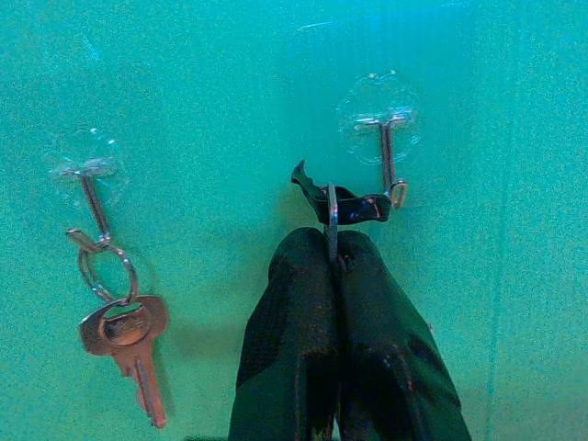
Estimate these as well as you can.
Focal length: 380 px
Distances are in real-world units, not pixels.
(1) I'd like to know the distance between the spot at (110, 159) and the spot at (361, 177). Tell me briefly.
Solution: My estimate is 3.0 in.
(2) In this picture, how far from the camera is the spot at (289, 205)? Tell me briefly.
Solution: 4.6 in.
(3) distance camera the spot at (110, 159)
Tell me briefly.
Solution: It's roughly 4.5 in from the lens.
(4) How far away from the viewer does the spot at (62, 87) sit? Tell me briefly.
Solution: Approximately 4.2 in.
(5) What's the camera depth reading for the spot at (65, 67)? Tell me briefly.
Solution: The spot at (65, 67) sits about 4.2 in away.
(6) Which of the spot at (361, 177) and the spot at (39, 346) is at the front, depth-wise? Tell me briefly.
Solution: The spot at (361, 177) is closer.
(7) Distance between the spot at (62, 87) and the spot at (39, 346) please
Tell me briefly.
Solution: That's roughly 3.7 in.
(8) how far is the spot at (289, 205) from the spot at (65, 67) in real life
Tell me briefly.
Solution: I'd say 3.0 in.
